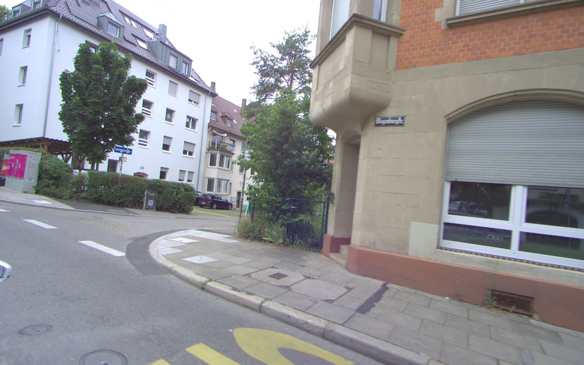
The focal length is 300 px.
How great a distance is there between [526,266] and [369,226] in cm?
244

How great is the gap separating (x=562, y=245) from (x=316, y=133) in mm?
5477

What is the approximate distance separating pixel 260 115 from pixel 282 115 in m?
1.16

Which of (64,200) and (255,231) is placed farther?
(64,200)

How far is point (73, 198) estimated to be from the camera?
13.7 metres

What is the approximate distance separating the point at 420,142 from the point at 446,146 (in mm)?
443

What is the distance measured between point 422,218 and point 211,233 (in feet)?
20.2

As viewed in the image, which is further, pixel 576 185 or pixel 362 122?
pixel 362 122

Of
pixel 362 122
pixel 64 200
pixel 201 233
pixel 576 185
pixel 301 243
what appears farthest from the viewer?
pixel 64 200

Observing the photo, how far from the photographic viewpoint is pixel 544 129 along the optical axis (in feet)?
15.4

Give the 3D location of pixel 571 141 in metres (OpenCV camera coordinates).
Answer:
(4.19, -0.72, 4.51)

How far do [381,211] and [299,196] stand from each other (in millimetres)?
3368

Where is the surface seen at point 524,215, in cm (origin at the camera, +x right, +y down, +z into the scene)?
(369, 38, 480)

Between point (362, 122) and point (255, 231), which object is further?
point (255, 231)

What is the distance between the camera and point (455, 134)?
532 centimetres

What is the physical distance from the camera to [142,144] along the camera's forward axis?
2885 cm

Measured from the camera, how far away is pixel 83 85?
47.2ft

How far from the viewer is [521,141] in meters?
4.83

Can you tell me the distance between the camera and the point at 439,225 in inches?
203

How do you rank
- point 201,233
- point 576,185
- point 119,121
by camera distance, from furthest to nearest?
point 119,121 → point 201,233 → point 576,185

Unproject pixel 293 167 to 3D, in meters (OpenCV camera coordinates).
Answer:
(0.00, -0.60, 7.97)

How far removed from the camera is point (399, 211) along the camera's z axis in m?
5.51

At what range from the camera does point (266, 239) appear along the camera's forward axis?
8.19 meters
